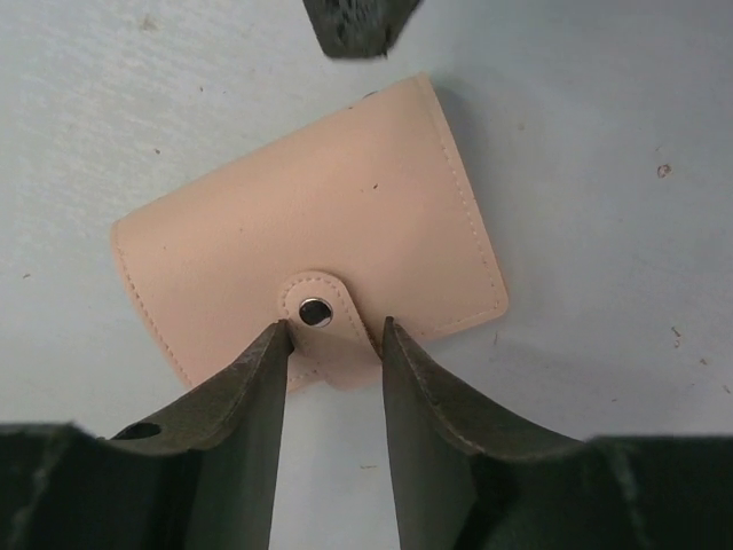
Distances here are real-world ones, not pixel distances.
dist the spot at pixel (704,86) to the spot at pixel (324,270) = 12 cm
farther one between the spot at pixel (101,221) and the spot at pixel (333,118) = the spot at pixel (101,221)
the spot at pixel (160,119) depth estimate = 15 cm
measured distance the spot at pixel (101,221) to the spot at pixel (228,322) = 6 cm
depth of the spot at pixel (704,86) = 15 cm
